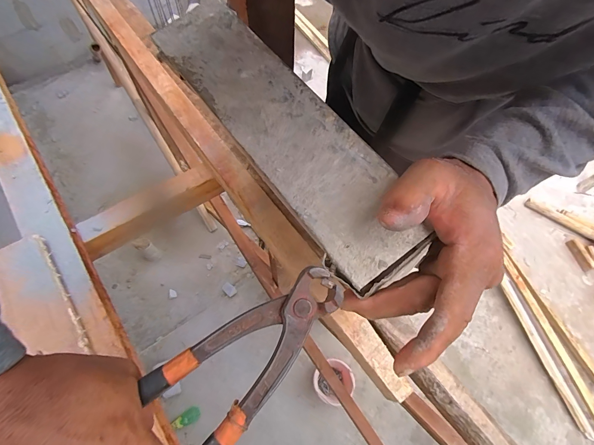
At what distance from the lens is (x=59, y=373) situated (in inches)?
6.18

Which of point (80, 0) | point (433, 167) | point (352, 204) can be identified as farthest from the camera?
point (80, 0)

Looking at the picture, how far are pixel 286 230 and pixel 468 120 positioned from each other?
301 mm

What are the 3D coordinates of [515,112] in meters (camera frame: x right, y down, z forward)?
(0.160, -0.080, 0.229)

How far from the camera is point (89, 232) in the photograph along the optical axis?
56.9 cm

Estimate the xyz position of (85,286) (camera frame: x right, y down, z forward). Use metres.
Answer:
(-0.325, 0.099, 0.481)

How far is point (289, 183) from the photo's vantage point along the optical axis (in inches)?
8.85

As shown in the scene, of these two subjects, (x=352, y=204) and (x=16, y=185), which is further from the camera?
(x=16, y=185)

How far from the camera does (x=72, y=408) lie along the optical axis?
14.6cm

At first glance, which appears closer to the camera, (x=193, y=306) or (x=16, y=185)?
(x=16, y=185)

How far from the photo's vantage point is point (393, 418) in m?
2.091

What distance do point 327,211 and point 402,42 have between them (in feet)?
0.442

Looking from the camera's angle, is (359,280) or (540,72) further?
(540,72)

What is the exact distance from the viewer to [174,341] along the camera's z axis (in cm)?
220.0

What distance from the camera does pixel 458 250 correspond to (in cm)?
17.7

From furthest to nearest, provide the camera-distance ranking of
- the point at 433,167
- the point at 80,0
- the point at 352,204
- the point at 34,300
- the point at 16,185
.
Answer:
the point at 80,0
the point at 16,185
the point at 34,300
the point at 352,204
the point at 433,167

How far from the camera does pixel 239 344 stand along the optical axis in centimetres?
241.1

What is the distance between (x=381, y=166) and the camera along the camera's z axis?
0.734 ft

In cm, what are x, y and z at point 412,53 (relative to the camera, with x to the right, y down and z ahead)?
(8.9, -13.0, 23.9)

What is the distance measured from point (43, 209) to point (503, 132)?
675 millimetres

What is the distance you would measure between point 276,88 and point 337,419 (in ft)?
7.422

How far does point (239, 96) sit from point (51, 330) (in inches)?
16.95

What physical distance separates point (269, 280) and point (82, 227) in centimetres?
93.0
